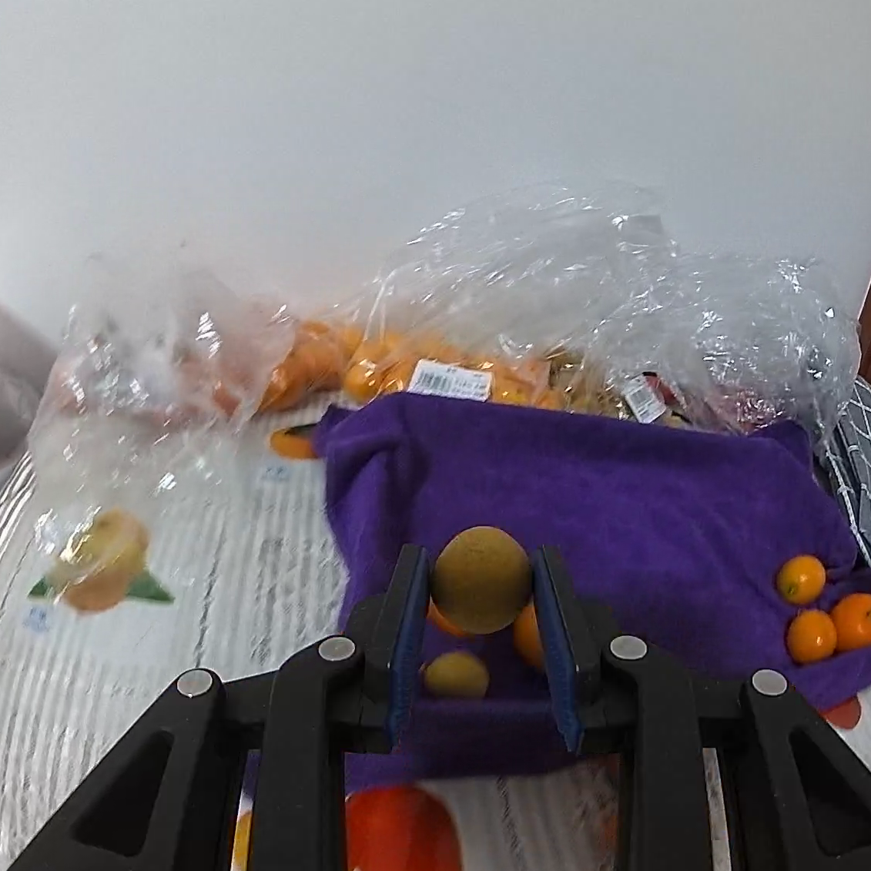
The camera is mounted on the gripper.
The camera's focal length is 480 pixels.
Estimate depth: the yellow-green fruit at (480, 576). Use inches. 4.4 inches.
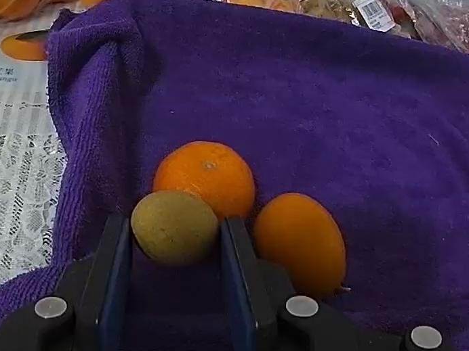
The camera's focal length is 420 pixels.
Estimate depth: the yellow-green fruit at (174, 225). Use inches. 4.5 inches.
